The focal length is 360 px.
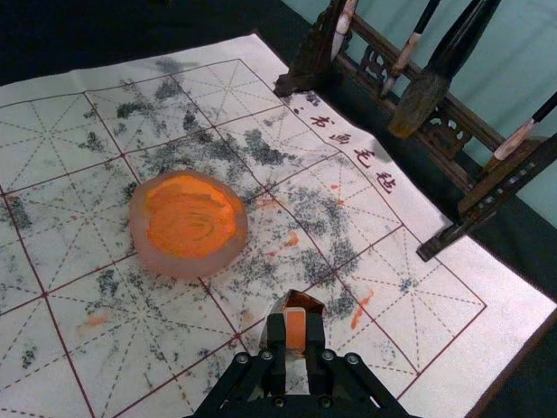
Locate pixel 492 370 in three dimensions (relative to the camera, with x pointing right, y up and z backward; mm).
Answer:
(168, -127, -277)

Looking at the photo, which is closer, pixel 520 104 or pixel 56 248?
pixel 56 248

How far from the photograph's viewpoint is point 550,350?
0.295m

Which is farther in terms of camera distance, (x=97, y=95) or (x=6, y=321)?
(x=97, y=95)

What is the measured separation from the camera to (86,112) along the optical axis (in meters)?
0.354

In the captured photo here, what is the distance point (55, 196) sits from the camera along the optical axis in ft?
0.967

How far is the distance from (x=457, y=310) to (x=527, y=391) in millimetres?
74

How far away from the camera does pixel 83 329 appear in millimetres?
239

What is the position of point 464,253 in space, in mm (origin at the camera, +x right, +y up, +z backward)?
(179, -43, -341)

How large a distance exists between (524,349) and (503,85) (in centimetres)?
27.1

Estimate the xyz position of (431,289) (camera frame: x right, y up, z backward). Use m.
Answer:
(0.135, -0.071, -0.312)

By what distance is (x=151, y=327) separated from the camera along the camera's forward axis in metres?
0.248

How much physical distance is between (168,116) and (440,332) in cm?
33.1

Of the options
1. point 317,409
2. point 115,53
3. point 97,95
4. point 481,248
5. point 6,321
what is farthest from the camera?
point 115,53

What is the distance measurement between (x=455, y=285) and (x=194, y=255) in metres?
0.230

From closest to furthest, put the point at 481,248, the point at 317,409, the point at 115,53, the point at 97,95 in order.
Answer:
the point at 317,409 < the point at 481,248 < the point at 97,95 < the point at 115,53

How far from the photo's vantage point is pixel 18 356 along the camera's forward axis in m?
0.224

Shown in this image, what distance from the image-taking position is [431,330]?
0.288 m

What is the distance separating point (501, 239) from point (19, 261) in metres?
0.431

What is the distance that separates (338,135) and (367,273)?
0.171 m

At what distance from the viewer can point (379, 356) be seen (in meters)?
0.268

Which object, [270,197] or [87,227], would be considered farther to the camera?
[270,197]

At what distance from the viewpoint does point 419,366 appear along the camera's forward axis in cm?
26.9
